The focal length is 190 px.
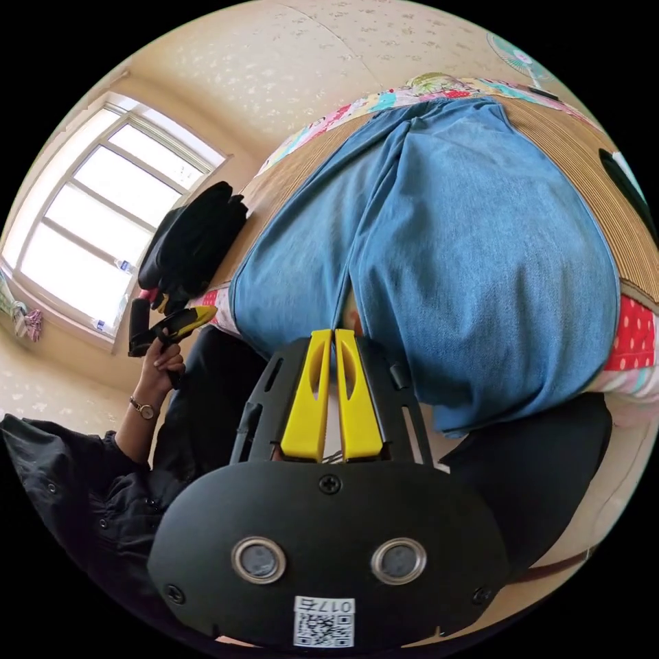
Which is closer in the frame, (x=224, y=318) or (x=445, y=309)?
(x=445, y=309)

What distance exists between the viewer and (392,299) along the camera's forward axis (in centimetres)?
14.5

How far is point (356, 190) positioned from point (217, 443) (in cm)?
51.3

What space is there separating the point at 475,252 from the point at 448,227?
0.136 ft

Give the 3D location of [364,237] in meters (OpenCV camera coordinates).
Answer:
(0.035, -0.103, 0.181)

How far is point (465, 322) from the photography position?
0.367 ft

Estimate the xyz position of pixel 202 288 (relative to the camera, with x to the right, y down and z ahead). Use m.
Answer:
(-0.441, -0.166, 0.562)

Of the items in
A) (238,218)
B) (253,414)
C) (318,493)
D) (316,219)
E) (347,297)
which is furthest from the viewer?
(238,218)

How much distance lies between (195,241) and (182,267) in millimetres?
90

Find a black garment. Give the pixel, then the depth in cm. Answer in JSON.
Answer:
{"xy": [196, 241], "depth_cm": 47.8}

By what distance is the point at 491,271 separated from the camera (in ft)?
0.33

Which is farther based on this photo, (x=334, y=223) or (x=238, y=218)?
(x=238, y=218)

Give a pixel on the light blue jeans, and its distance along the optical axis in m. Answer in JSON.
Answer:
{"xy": [445, 241], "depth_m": 0.136}

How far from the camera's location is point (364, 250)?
6.70 inches

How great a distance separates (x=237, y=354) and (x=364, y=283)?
1.372 feet

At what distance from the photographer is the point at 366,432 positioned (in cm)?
6.4

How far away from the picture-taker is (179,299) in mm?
615

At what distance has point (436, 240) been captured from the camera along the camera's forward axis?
14.0 centimetres

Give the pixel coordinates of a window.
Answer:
[103,205]

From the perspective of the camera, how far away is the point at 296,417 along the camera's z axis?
6.8 cm
